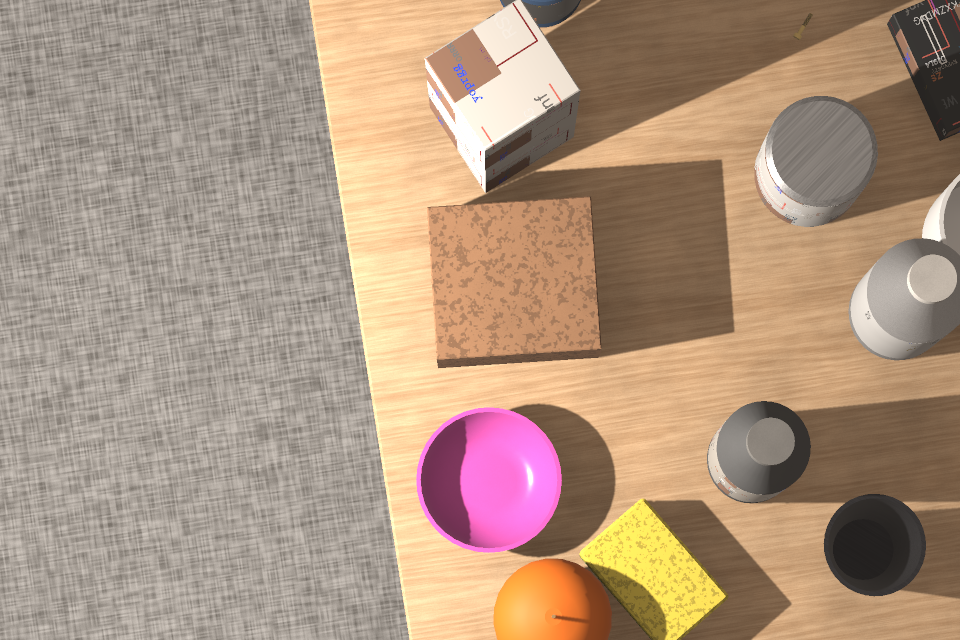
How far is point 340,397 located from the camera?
10.985ft

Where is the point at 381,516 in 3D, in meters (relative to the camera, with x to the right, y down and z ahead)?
(-0.092, 0.183, 3.337)

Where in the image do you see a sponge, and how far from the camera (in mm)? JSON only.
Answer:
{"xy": [653, 574], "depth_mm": 2400}

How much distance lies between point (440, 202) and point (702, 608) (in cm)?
33.1

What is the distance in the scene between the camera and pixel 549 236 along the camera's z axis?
94.08 inches

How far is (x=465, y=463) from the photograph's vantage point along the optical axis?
2.435 metres

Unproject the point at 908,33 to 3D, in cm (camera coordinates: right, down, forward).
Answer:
(29.1, -19.5, 243.0)

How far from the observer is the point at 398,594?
131.06 inches

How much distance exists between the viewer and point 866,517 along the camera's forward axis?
95.41 inches

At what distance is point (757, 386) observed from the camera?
244.4 centimetres

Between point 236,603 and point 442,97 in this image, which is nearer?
point 442,97

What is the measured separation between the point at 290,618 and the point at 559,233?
1022mm

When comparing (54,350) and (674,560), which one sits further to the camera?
(54,350)

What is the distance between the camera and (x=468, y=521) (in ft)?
7.967

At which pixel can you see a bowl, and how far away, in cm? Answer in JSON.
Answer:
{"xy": [488, 480], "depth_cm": 243.4}

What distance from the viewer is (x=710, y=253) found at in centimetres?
245.3

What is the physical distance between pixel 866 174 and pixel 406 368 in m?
0.344

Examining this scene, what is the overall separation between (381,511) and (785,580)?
3.133 feet

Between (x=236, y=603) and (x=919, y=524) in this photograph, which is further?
(x=236, y=603)
